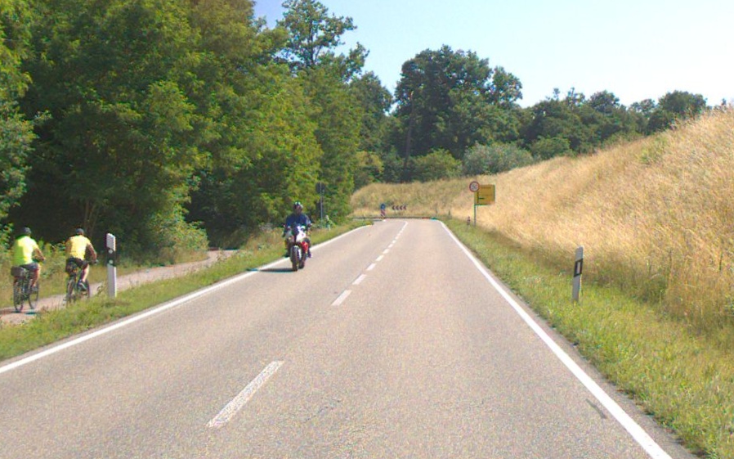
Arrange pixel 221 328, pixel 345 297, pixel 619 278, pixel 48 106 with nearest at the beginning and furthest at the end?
1. pixel 221 328
2. pixel 345 297
3. pixel 619 278
4. pixel 48 106

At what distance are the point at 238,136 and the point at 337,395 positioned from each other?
41.4m

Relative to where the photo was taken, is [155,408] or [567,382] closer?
[155,408]

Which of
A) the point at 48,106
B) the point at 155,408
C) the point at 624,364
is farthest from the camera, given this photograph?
the point at 48,106

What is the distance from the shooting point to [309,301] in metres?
21.7

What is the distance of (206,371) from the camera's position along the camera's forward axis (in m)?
12.6

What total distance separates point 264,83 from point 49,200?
9218mm

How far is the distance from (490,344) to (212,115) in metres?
33.6

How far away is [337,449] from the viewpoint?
27.7 ft

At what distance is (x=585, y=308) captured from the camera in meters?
18.4

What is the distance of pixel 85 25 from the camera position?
4583 centimetres

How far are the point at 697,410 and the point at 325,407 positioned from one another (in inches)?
111

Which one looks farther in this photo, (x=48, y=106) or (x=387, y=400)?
(x=48, y=106)

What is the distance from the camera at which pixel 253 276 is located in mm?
29647

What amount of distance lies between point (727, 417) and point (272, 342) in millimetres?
7347

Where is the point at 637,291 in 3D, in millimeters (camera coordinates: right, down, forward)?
(4729, 1036, 22784)

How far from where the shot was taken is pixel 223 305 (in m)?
20.7

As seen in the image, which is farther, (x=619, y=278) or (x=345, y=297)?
(x=619, y=278)

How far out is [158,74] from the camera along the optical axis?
157ft

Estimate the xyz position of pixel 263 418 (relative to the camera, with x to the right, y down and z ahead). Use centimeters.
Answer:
(-75, 131, 966)

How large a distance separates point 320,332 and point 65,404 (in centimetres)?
615

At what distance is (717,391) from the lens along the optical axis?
970 centimetres

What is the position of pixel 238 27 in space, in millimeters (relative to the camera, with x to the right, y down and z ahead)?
(-4739, -7141, 49196)
